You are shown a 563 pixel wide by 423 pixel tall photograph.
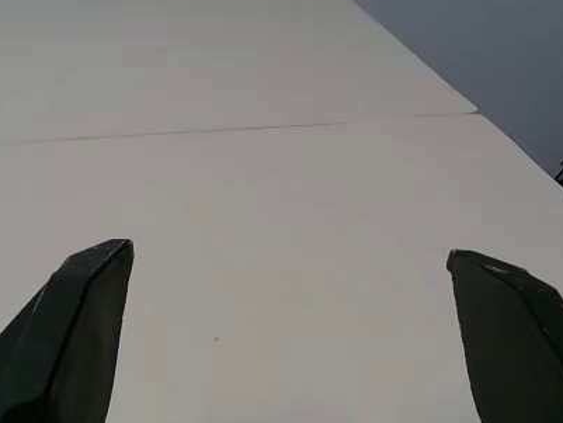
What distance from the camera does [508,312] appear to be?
0.10 m

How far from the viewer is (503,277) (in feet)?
0.35

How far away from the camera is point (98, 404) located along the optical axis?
3.68 inches

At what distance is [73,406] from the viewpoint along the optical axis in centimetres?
8.0

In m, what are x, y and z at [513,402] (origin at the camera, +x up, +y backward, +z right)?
(-0.033, -0.096, 0.040)

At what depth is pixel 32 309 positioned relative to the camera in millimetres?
86

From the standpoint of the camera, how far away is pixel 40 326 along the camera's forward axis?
0.08 meters

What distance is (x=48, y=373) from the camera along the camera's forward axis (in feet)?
0.24

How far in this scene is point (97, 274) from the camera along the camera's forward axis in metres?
0.10

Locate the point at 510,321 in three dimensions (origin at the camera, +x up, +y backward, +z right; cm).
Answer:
(-1.9, -9.9, 4.0)

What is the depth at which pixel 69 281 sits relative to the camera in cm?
9.1
